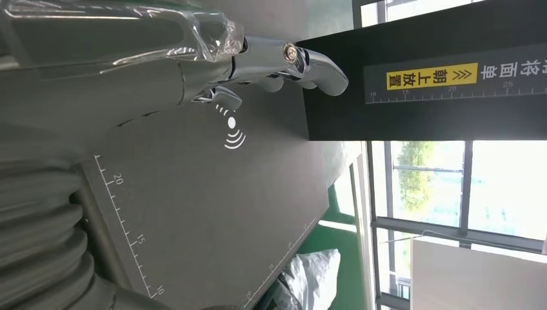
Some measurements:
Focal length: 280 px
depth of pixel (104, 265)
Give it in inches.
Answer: 6.8 inches
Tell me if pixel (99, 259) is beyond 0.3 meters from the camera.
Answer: no
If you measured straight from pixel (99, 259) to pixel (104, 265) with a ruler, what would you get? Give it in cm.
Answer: 0.5 centimeters
